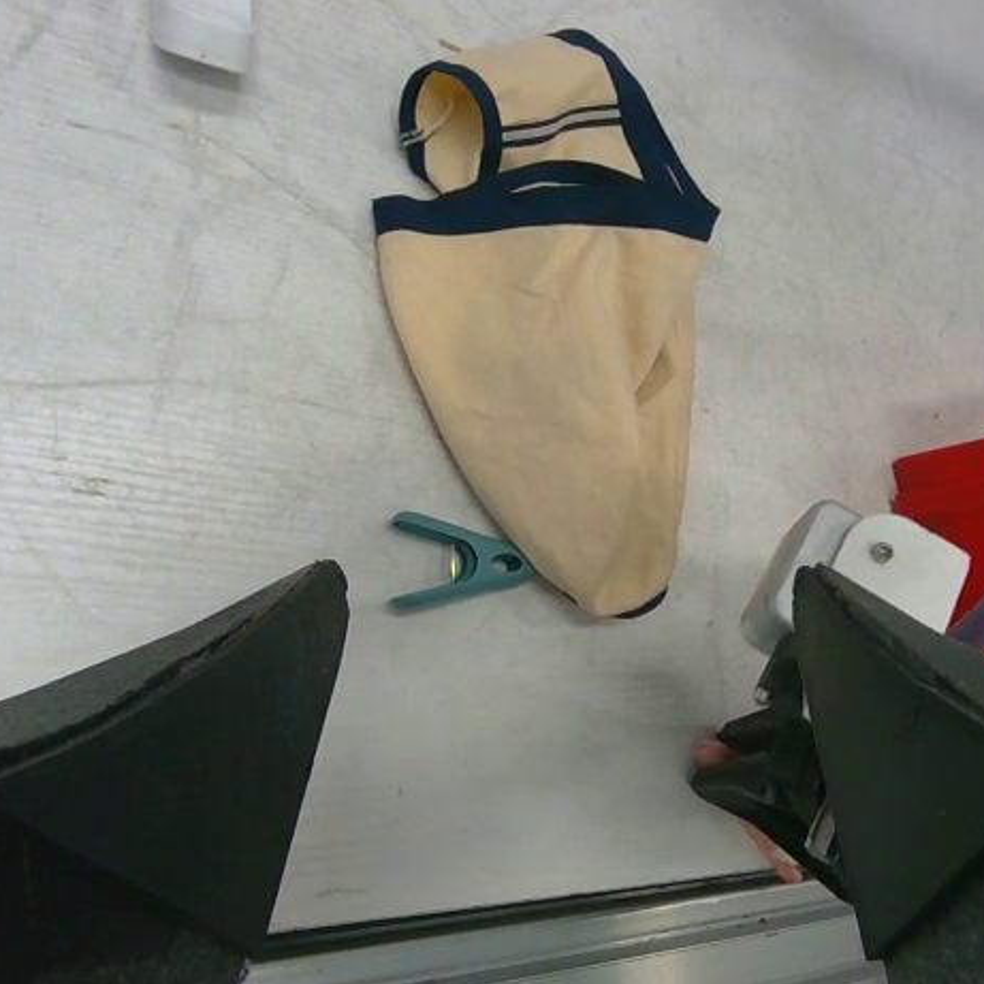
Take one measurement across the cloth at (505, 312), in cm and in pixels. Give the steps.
True size ≈ 13.3 cm
Opposite edges: (386, 299), (694, 335)
Size in the image = √((694 − 386)² + (335 − 299)²) = 310 px
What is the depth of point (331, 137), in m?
0.322
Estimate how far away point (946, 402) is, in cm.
49.6
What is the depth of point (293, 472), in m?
0.294
